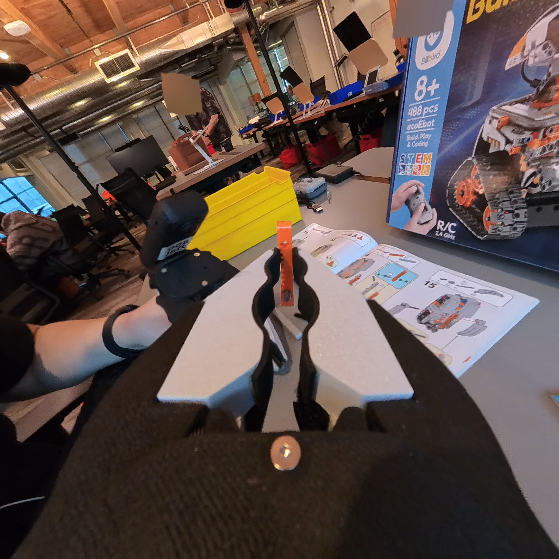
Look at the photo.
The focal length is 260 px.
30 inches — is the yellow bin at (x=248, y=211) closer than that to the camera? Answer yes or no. yes
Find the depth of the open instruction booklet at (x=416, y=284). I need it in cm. 27 centimeters
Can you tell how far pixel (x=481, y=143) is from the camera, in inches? 9 inches
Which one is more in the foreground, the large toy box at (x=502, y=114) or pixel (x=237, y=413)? pixel (x=237, y=413)
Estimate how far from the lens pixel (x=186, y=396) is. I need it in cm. 7 centimeters
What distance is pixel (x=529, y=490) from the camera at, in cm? 13 centimeters
